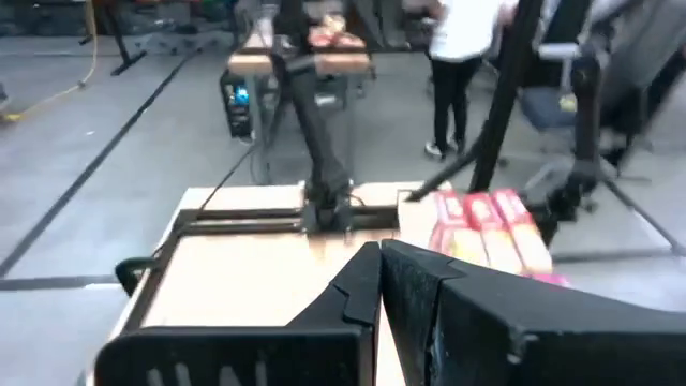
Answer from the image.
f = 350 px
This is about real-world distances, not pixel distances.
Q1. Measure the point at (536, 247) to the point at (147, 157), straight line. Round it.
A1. 2.9 metres.

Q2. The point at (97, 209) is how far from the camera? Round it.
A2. 2.2 metres.

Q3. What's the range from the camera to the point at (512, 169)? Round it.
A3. 2.4 metres.

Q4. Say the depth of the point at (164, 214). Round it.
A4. 2.2 metres.

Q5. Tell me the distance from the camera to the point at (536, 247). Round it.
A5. 0.5 metres.

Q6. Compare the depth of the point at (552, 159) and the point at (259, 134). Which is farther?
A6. The point at (552, 159).

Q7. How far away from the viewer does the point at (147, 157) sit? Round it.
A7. 2.7 metres.

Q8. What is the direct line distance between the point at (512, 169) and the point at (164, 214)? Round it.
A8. 2.4 metres.

